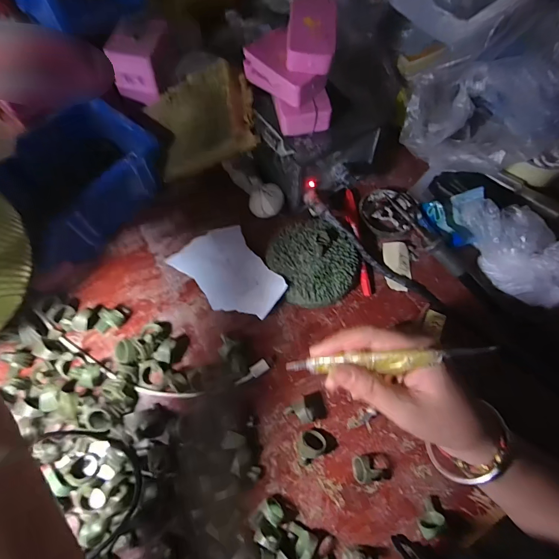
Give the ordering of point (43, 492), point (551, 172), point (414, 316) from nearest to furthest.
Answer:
1. point (43, 492)
2. point (414, 316)
3. point (551, 172)

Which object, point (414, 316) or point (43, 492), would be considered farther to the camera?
point (414, 316)

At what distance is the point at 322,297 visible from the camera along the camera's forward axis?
1.220ft

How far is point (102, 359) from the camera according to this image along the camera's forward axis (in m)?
0.360

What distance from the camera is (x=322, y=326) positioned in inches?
14.90

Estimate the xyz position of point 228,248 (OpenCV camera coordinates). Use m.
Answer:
(-0.060, -0.037, 0.405)

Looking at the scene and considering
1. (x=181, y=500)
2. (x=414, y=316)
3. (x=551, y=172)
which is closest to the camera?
(x=181, y=500)

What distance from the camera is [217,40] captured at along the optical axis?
481 millimetres

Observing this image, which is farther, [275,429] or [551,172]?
[551,172]

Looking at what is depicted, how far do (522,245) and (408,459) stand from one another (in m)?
0.254

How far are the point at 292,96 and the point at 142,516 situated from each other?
16.60 inches

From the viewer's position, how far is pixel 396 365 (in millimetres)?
242

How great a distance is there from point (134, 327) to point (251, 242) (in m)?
0.161

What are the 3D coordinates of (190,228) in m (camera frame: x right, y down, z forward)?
(-0.109, -0.062, 0.418)

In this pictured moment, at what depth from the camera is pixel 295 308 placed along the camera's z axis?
1.260 feet

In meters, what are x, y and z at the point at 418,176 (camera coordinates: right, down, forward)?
(0.186, -0.138, 0.454)

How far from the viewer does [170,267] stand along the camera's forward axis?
1.309 feet

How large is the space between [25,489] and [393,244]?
1.275 feet

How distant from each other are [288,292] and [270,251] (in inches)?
2.09

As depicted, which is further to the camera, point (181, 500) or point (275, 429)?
point (275, 429)

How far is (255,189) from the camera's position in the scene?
40.9cm

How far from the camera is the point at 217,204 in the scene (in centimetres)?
42.8

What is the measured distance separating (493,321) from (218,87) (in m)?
0.399
